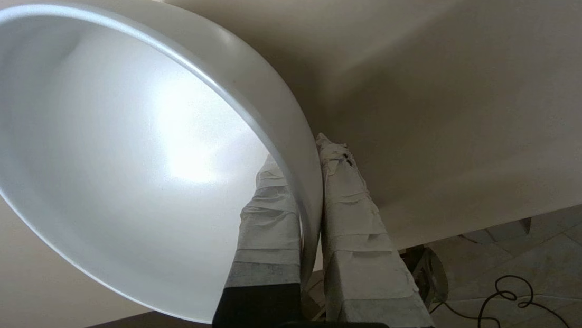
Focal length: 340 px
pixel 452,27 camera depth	4.3 inches
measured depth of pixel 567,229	41.9 inches
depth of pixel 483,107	4.7 inches
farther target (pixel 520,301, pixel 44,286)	Pixel 520,301
